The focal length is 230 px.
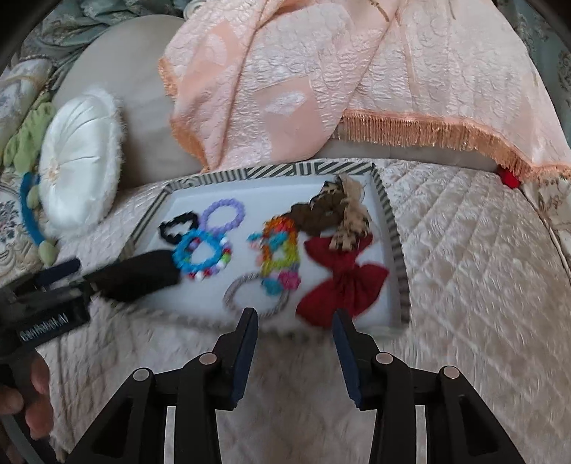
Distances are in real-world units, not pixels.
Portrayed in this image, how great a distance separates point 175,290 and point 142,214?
24.1cm

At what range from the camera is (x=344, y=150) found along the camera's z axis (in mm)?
369

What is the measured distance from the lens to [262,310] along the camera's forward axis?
201 mm

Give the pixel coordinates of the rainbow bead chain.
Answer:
(280, 249)

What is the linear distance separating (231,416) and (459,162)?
525mm

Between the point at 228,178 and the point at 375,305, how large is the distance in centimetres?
27.0

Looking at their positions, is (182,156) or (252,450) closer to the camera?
(252,450)

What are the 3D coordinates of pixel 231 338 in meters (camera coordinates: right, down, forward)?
(-0.023, 0.045, 0.088)

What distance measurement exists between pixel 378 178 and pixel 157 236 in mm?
320

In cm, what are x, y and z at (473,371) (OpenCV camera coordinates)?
(16.1, 11.3, 11.8)

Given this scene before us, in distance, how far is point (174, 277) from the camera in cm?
22.6

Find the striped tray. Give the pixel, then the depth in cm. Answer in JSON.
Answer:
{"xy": [396, 249], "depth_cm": 19.2}

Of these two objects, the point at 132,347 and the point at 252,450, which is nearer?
the point at 252,450

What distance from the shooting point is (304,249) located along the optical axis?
245mm

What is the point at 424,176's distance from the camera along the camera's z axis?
31.3cm

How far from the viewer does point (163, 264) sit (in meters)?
0.232

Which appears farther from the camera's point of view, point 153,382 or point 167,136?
point 167,136

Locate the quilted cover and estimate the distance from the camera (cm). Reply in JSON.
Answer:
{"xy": [476, 290], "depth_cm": 16.9}

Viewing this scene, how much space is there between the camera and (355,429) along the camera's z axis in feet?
0.375

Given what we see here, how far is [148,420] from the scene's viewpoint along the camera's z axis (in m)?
0.042

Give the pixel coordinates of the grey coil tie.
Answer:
[252,296]
